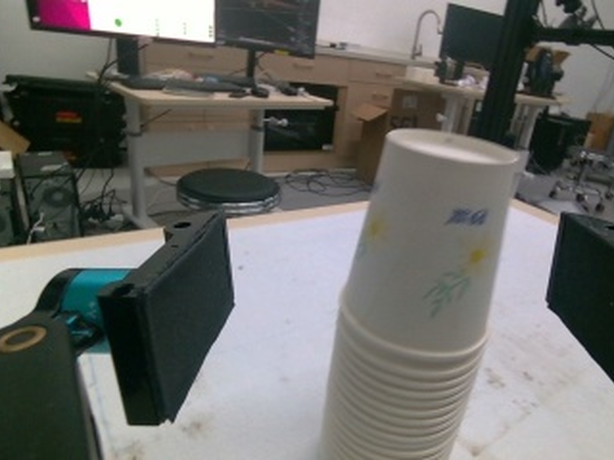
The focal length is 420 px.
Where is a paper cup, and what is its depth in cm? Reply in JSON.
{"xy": [428, 252], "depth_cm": 15.7}
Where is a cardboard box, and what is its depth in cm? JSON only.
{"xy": [417, 106], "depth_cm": 260.8}
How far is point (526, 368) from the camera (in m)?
0.337
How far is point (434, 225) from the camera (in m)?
0.154
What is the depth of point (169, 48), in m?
2.107
